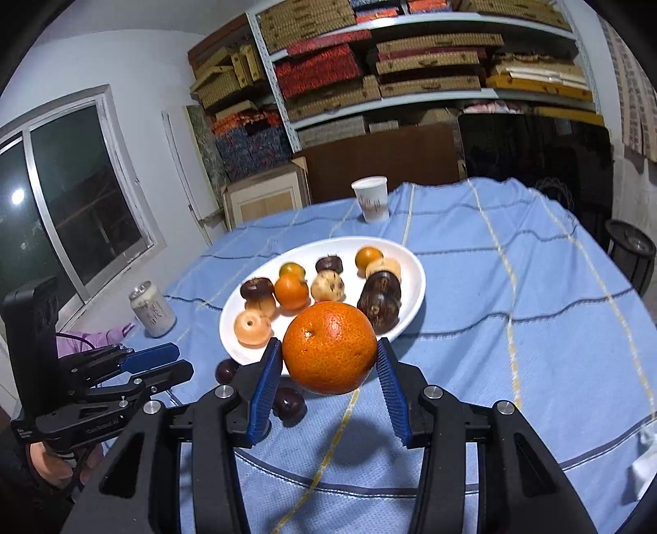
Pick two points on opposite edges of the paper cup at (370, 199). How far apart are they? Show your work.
Real size ≈ 6.1 cm
Endpoints: (357, 200), (387, 198)
Size in the image = √((387 − 357)² + (200 − 198)²) = 30 px
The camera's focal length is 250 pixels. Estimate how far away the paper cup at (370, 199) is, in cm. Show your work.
Depth = focal length × real size ÷ size in the image = 250 × 6.1 ÷ 30 = 50.8 cm
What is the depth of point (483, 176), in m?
0.995
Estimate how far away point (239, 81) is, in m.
1.180
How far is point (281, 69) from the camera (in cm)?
97.3
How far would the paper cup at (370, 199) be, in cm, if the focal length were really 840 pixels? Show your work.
Depth = focal length × real size ÷ size in the image = 840 × 6.1 ÷ 30 = 170.8 cm
